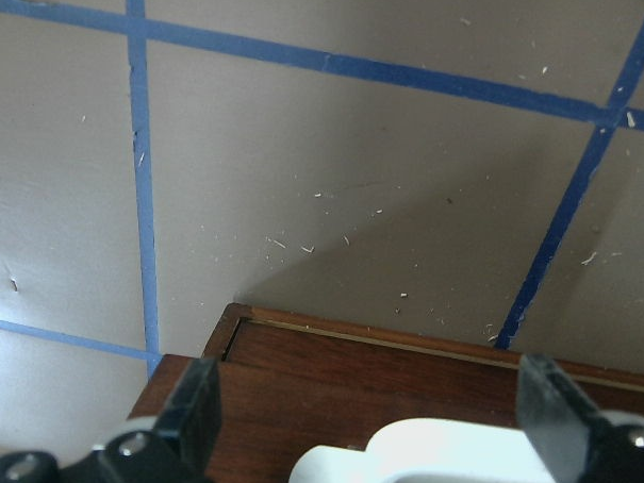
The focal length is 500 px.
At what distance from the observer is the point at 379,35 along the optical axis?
0.771 feet

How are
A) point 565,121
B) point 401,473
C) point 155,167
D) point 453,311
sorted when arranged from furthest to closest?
point 453,311, point 155,167, point 565,121, point 401,473

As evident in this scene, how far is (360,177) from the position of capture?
0.901 feet

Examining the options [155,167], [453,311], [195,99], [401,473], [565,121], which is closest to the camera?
[401,473]

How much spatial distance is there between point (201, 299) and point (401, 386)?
5.69 inches

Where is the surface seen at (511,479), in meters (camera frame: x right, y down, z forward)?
(0.069, 0.086, 0.179)

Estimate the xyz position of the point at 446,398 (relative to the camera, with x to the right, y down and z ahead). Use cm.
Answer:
(7.2, 9.1, 28.7)

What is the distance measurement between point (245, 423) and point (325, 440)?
0.041m

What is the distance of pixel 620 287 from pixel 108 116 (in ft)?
1.011

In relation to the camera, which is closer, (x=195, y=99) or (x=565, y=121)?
(x=565, y=121)

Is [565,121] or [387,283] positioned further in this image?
[387,283]

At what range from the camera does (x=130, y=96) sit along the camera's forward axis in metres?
0.270

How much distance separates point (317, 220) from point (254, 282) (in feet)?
0.212

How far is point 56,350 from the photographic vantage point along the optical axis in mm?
390

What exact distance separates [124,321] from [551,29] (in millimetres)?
323

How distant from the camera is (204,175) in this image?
289mm

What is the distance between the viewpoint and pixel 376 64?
0.242m

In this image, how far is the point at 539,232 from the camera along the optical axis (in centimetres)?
27.5

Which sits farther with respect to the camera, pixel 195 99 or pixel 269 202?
pixel 269 202

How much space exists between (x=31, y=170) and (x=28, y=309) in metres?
0.120

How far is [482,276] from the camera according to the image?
296 millimetres

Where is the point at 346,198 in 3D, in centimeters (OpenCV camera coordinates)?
(1.4, -2.5, 28.3)

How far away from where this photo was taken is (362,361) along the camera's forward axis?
11.94 inches
